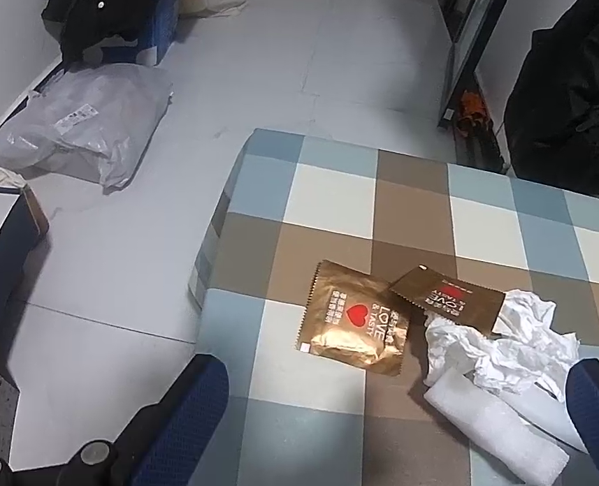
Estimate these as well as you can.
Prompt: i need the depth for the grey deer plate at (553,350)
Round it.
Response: no grey deer plate in this image

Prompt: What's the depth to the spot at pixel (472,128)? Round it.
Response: approximately 104 cm

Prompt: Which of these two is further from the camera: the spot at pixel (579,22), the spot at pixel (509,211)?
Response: the spot at pixel (579,22)

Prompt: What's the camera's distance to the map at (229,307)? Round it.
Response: not in the image

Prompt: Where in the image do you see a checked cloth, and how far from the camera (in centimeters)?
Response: (318,475), 19 cm

